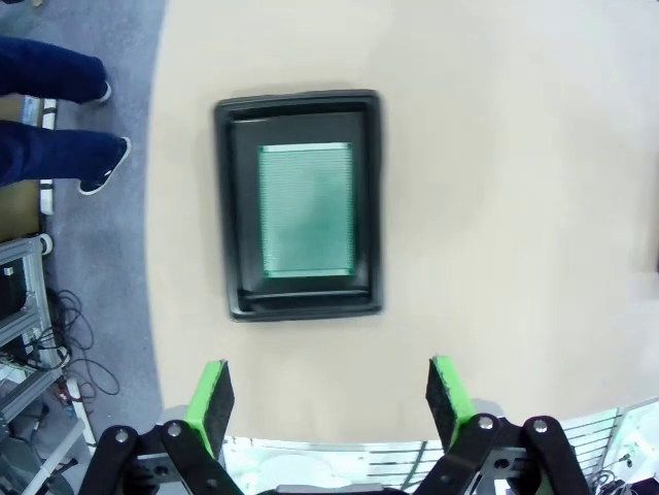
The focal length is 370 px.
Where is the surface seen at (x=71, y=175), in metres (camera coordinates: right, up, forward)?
(-0.776, 0.229, 0.908)

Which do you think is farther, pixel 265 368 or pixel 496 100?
pixel 265 368

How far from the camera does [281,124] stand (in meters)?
0.308

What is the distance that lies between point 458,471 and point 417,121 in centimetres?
29.3

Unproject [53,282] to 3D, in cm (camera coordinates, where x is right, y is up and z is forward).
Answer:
(-116.9, -12.6, 125.5)

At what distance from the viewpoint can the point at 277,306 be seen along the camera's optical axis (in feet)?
1.081

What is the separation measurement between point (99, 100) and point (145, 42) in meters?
0.265

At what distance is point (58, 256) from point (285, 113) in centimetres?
142.7

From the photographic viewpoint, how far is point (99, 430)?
142.7cm

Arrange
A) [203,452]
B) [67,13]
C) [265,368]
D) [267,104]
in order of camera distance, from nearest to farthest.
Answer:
[203,452]
[267,104]
[265,368]
[67,13]

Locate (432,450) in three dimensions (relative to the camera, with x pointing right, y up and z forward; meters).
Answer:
(0.172, -0.331, 0.547)

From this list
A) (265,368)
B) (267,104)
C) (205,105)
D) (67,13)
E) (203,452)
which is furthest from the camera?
(67,13)

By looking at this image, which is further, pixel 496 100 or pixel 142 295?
pixel 142 295

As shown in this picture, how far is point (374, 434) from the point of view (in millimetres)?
386

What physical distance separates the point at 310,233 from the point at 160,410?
57.64 inches

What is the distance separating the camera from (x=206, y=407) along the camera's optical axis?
111 mm

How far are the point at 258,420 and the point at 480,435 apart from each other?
34.1cm

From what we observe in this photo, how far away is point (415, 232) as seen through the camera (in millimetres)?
334

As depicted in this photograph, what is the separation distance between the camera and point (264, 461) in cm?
53.4

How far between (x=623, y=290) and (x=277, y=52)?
0.470 metres

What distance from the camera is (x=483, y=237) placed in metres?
0.337

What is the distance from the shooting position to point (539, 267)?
34.5 cm
